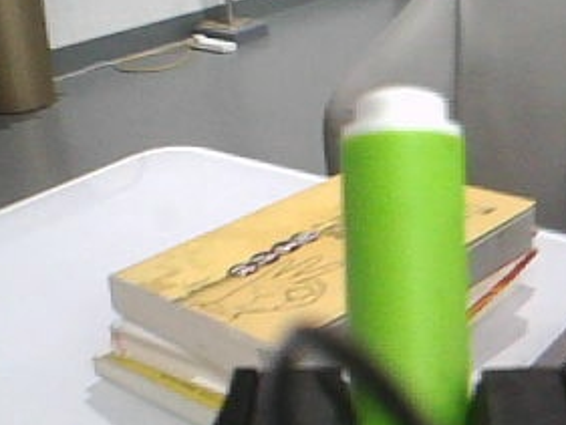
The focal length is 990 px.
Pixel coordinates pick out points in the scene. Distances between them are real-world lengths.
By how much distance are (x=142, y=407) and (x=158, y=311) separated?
0.057 m

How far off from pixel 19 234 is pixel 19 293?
97 mm

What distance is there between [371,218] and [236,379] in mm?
24

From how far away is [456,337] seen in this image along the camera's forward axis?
0.377 ft

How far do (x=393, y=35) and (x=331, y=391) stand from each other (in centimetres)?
92.6

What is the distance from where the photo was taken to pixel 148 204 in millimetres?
818

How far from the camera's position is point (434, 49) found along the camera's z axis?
99.4 cm

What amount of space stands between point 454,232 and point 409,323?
0.012m

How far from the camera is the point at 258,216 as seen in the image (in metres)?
0.627

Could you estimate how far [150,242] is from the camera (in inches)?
29.70

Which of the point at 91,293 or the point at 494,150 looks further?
the point at 494,150

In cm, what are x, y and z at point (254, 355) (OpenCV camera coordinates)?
(-1.3, 6.9, 48.6)

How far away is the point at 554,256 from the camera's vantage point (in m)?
0.670

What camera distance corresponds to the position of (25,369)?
0.609 metres

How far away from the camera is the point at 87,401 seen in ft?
1.875

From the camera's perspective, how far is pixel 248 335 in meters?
0.488

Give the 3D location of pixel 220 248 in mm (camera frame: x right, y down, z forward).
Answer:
(-36, 21, 588)

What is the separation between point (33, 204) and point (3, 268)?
4.36 inches

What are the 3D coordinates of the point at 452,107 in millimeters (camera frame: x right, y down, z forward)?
(173, -108, 1003)
